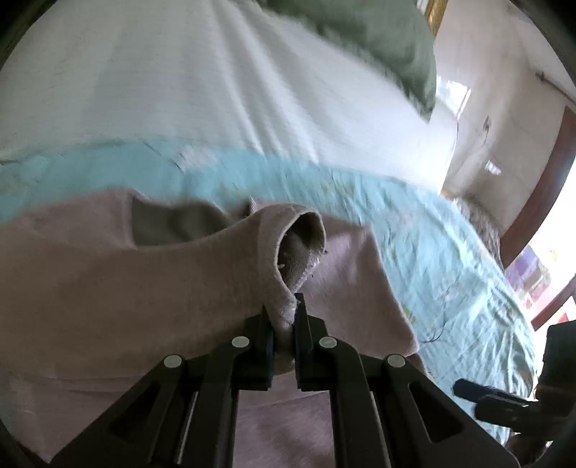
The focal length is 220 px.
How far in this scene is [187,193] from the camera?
26.7cm

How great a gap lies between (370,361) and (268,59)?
0.38 meters

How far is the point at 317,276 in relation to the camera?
0.25 m

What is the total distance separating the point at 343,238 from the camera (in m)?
0.29

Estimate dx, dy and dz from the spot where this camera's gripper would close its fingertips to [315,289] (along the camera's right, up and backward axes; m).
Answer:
(0.036, -0.018, -0.112)

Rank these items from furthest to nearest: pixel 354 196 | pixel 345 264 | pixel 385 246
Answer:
pixel 354 196 → pixel 385 246 → pixel 345 264

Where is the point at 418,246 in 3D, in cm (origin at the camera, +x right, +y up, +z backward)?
(25.3, -0.7, -36.3)

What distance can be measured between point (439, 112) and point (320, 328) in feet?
2.37

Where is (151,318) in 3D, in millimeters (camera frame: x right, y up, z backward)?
(-97, -56, -137)

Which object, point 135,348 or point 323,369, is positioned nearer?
point 323,369

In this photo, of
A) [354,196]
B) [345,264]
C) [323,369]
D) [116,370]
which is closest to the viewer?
[323,369]

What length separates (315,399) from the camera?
0.534ft

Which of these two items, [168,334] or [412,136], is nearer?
[168,334]

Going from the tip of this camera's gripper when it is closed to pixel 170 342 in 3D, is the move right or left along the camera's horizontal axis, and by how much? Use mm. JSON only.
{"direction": "left", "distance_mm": 78}

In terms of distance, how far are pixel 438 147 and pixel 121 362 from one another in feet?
2.77

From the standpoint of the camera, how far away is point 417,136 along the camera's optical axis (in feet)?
1.58

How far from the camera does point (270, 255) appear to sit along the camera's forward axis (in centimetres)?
10.7

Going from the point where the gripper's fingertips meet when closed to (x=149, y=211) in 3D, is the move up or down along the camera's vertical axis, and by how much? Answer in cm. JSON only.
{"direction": "up", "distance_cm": 7.0}

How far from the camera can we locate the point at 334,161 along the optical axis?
1.443 ft

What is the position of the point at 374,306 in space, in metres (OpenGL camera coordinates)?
(0.105, -0.075, -0.235)

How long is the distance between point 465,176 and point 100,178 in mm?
1695

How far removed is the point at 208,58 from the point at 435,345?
0.51 m

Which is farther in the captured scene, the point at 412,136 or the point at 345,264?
the point at 412,136

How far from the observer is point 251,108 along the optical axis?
1.013 feet

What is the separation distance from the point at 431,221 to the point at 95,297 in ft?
1.99

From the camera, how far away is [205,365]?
0.07 metres

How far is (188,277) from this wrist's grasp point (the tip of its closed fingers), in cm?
7.5
